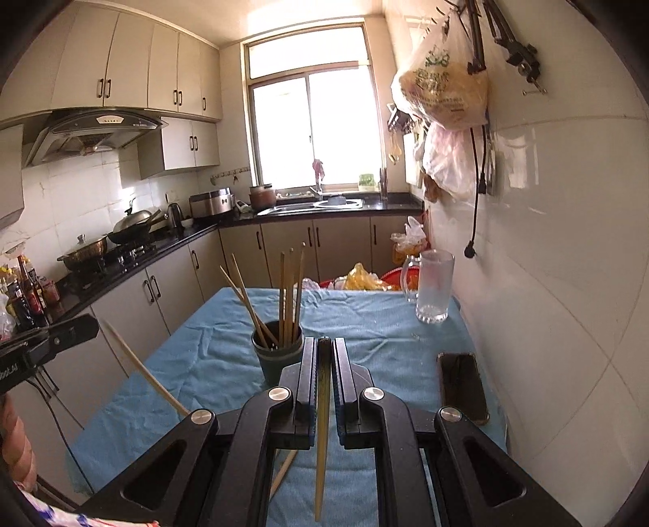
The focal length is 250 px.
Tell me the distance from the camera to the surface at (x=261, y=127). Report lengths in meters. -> 1.94 meters
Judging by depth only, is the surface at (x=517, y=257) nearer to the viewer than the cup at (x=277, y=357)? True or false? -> false
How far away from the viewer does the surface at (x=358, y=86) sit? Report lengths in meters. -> 1.63 meters
